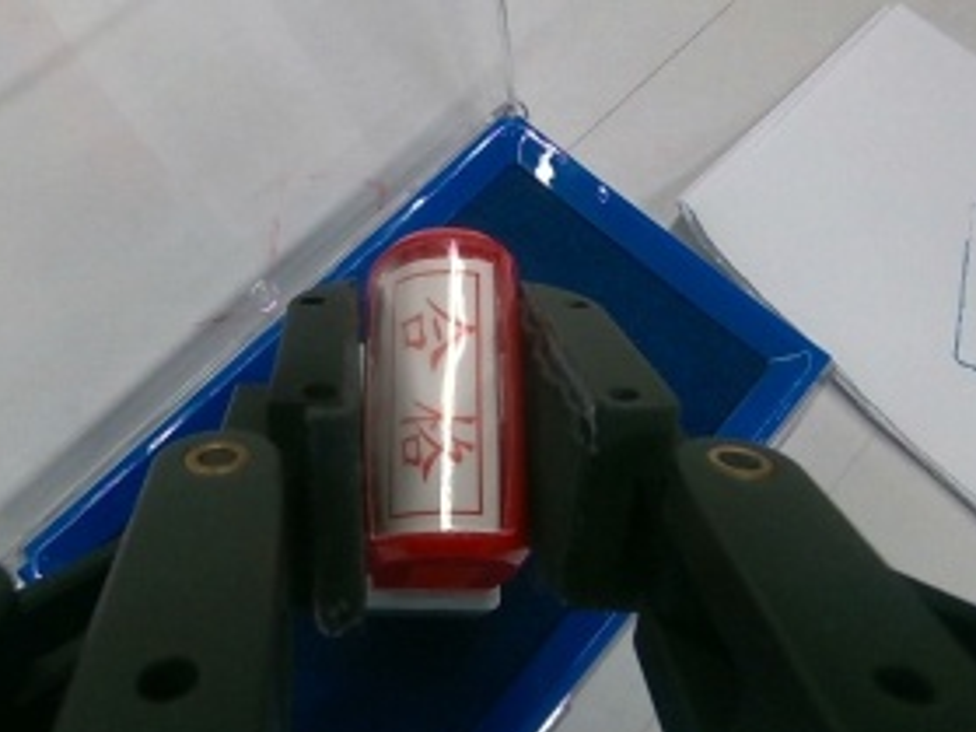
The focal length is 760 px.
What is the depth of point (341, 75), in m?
0.18
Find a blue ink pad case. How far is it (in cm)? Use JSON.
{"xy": [673, 330], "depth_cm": 14.8}
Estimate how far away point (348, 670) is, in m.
0.12
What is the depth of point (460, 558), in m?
0.10
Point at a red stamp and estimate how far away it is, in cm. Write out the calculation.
Location: (442, 411)
Endpoints: (446, 229), (446, 597)
Apparent size = 597 − 229 = 368 px
Actual size ≈ 5.2 cm
Depth = focal length × actual size / apparent size = 760 × 5.2 / 368 = 10.7 cm
